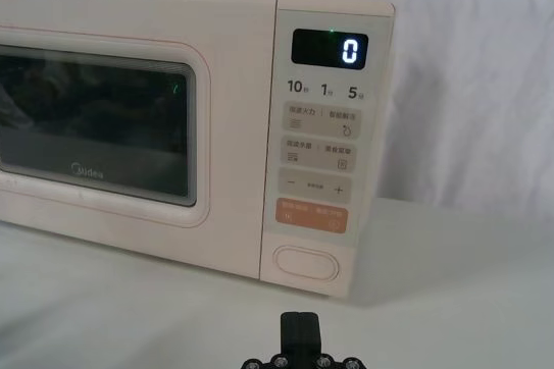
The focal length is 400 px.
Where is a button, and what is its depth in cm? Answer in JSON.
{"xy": [301, 262], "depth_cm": 34.6}
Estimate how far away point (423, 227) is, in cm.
51.2
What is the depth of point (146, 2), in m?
0.300
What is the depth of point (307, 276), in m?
0.350
